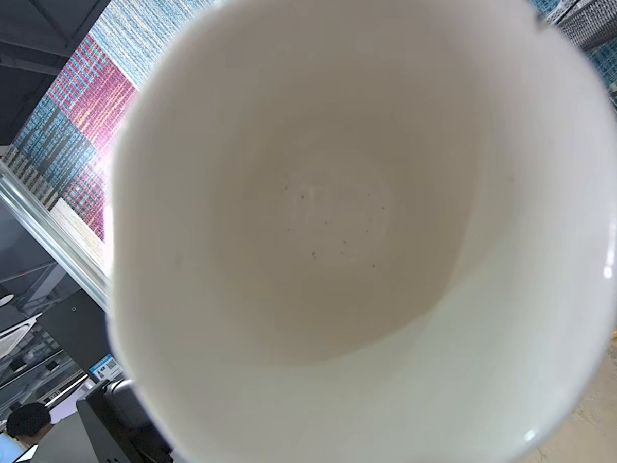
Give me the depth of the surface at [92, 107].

About 29 in

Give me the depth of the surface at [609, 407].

About 15 in

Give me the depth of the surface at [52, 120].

About 30 in

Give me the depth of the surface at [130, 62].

About 27 in

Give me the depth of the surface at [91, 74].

About 28 in

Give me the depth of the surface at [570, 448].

About 15 in

